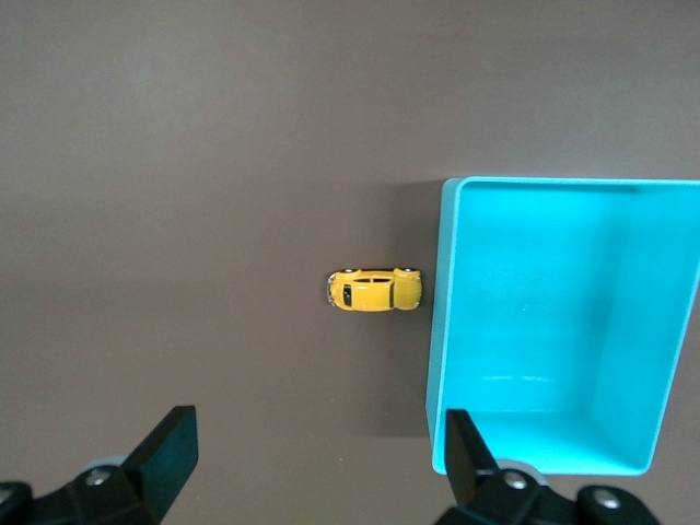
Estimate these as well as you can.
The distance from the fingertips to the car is 12.2 in.
